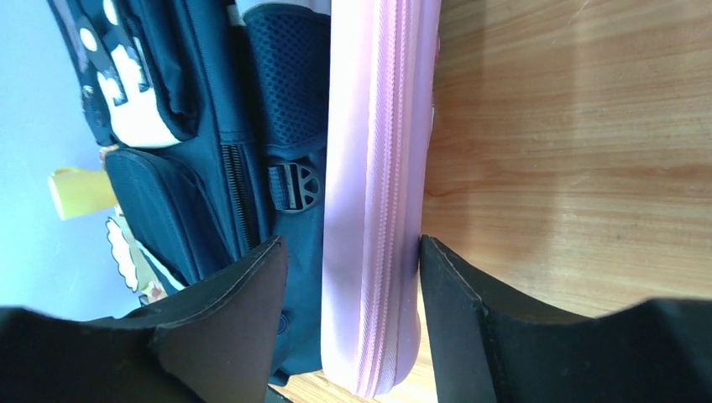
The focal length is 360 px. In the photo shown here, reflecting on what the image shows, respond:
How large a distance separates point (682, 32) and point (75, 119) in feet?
2.976

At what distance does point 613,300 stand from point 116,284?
897 millimetres

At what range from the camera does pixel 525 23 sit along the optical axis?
16.4 centimetres

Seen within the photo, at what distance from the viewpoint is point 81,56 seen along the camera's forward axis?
277 mm

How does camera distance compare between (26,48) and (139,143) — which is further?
(26,48)

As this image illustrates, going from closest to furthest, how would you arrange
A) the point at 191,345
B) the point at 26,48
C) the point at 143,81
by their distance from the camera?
1. the point at 191,345
2. the point at 143,81
3. the point at 26,48

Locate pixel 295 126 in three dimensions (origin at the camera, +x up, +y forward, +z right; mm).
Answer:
(40, 197, -31)

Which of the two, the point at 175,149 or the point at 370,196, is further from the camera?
the point at 175,149

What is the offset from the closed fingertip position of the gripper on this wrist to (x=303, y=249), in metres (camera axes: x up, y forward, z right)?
(-0.015, 0.084, -0.026)

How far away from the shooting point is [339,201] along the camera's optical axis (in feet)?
0.454

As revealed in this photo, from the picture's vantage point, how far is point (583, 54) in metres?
0.152

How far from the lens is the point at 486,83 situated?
0.599ft

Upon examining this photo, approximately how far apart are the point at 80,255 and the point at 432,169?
0.811 metres

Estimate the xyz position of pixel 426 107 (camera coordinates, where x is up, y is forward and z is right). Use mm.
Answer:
(34, 134, 28)

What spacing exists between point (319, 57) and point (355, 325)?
13.8cm

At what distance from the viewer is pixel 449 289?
94 millimetres

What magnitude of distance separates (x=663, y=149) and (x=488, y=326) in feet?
0.424

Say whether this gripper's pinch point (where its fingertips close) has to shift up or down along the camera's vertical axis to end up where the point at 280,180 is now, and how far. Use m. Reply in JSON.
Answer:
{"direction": "up", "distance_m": 0.029}

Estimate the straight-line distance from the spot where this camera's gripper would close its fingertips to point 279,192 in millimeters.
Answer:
82

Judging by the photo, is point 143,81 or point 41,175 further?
point 41,175

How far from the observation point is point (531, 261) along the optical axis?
0.187m

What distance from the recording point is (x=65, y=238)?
2.354 feet

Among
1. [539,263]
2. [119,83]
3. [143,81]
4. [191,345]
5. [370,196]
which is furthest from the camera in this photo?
[119,83]

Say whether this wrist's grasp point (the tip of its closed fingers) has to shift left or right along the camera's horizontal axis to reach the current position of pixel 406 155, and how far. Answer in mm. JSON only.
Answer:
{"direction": "right", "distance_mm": 26}

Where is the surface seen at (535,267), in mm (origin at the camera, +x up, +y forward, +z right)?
(-35, 187, 95)

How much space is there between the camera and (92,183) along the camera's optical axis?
643mm

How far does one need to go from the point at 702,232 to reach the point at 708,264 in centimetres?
1.3
